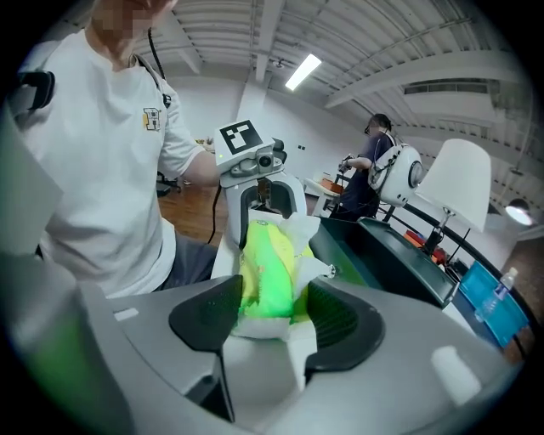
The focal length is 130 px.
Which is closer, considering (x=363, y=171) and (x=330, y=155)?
(x=363, y=171)

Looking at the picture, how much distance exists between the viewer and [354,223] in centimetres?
26.9

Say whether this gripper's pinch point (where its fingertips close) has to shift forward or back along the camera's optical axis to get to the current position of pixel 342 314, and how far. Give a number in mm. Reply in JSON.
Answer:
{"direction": "back", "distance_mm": 41}

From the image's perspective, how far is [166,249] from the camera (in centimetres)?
30.4

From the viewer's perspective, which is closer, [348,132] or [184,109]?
[184,109]

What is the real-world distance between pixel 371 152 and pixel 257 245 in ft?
3.227

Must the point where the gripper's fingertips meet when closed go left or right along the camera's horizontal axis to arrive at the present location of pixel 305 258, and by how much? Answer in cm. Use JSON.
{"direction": "right", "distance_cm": 3.7}

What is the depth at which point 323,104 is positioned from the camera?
2.754m

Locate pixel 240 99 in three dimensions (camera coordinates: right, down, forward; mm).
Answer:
(-834, -2960, 2580)

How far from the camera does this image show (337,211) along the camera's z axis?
1.001 meters

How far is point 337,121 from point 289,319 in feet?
14.408

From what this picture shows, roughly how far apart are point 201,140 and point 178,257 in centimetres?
351.5

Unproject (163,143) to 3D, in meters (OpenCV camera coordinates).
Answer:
(-0.275, -0.181, 0.238)

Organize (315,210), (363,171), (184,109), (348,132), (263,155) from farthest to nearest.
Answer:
(348,132) > (184,109) > (315,210) > (363,171) > (263,155)

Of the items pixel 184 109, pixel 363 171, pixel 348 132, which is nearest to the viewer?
pixel 363 171

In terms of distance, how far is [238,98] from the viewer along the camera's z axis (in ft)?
8.337

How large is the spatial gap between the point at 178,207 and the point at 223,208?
68.3 centimetres

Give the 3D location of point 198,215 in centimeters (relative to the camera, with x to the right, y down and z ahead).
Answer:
(-102.3, 0.0, 160.7)

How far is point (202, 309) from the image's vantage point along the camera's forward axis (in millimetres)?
62

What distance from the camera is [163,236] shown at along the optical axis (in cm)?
32.5

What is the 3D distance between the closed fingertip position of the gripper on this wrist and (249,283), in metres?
0.017

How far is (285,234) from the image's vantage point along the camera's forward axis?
0.133 m

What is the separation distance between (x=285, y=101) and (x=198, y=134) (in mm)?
2477

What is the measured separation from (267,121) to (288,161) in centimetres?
127.1

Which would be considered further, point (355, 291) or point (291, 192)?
point (291, 192)

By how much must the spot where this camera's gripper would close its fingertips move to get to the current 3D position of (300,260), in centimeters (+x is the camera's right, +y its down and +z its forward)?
(3.2, -1.1, 0.8)

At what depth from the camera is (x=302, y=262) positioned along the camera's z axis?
0.112m
